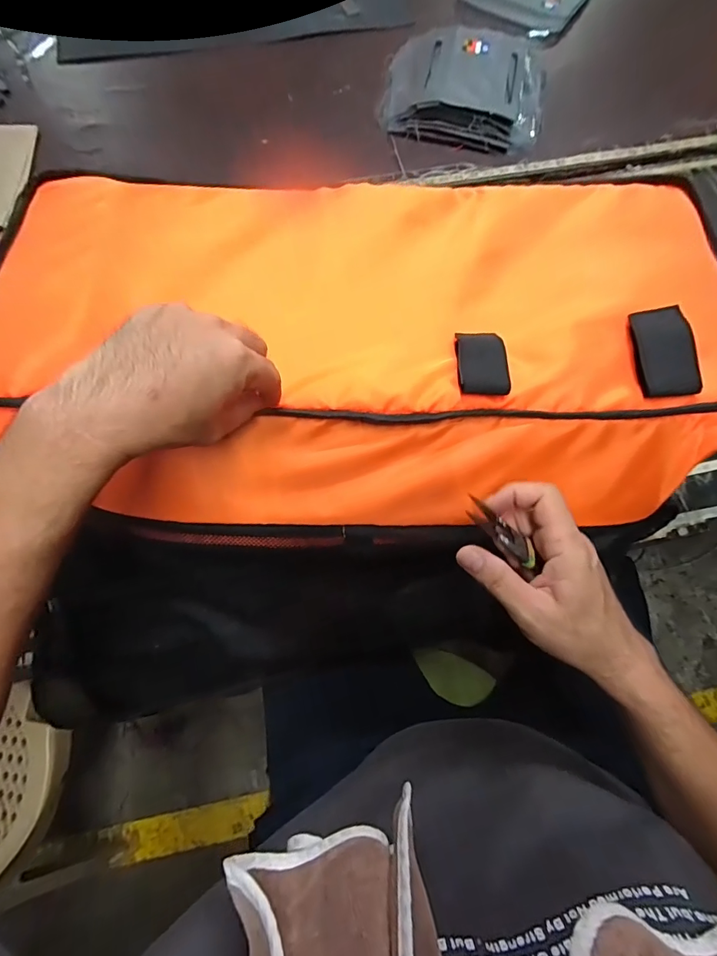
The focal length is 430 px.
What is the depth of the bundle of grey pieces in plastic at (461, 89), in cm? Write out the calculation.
Edges: (383, 90), (542, 90)
Physical span ≈ 28.0 cm
Span in pixels = 542 − 383 = 159 px
Depth = focal length × physical span ÷ span in pixels = 430 × 28.0 ÷ 159 = 75.7 cm
